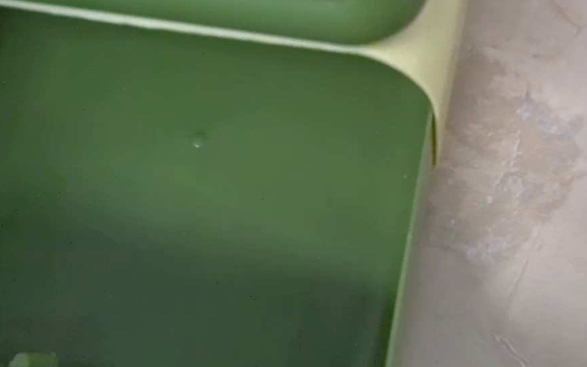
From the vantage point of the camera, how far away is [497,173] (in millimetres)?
171

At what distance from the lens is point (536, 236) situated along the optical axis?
0.512 feet

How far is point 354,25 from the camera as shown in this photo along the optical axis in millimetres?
105

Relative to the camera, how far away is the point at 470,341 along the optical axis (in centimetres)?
14.9

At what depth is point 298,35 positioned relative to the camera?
0.112 metres

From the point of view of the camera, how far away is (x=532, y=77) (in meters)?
0.184

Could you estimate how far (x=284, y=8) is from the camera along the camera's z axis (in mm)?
108
